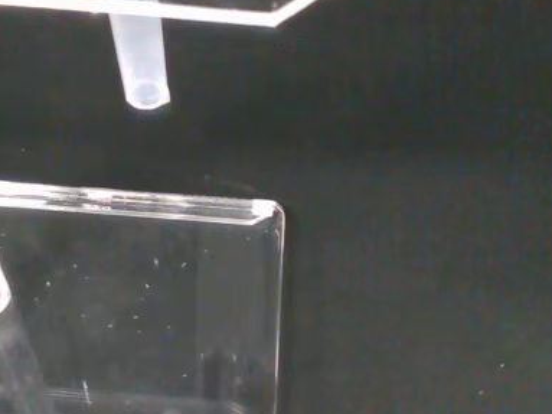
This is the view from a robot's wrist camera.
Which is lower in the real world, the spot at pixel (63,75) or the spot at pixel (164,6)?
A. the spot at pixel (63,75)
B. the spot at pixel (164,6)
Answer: A
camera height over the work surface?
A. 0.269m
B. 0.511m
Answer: A
